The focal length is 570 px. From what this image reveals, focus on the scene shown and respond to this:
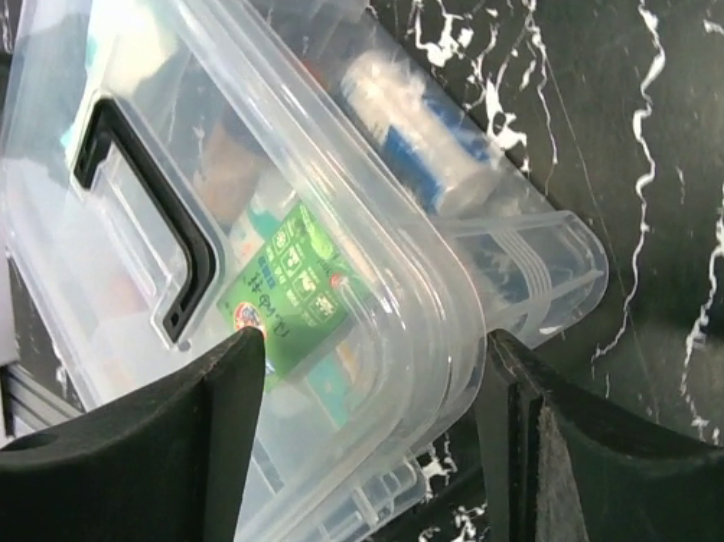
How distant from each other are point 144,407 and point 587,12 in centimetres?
20.8

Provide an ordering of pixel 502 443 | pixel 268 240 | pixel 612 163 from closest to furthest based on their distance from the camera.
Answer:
1. pixel 502 443
2. pixel 268 240
3. pixel 612 163

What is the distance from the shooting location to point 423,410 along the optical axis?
5.24 inches

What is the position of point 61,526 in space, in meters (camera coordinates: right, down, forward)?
(-0.029, 0.025, 0.057)

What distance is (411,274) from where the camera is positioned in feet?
0.42

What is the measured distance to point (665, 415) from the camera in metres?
0.21

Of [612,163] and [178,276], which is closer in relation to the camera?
[178,276]

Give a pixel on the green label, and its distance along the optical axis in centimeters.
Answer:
(286, 290), 15.6 centimeters

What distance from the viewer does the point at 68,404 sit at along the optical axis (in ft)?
2.00

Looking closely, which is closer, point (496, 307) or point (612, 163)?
point (496, 307)

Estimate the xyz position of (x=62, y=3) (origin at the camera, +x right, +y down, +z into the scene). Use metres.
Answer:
(-0.107, -0.096, 0.210)

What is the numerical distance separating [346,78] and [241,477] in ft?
0.62

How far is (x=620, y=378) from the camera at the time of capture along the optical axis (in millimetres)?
220

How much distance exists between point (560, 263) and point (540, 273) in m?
0.02

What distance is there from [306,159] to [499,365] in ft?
0.22

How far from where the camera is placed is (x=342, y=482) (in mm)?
145

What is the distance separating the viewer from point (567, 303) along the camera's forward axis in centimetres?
20.1

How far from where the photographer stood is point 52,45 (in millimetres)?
219
